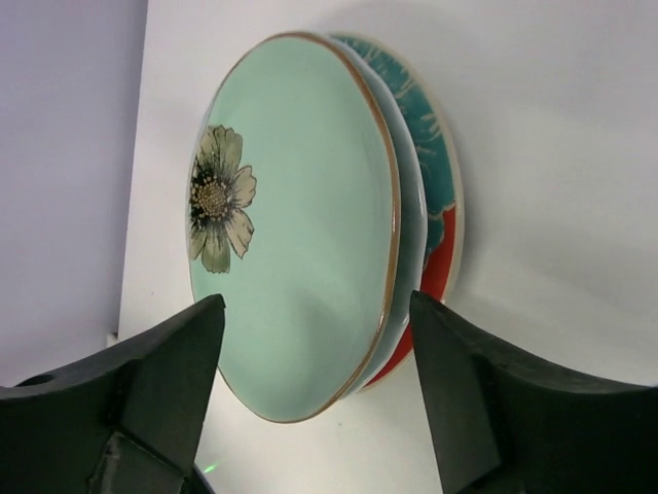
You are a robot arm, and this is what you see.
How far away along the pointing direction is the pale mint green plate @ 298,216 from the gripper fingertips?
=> 2.5 inches.
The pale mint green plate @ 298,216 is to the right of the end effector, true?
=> Nope.
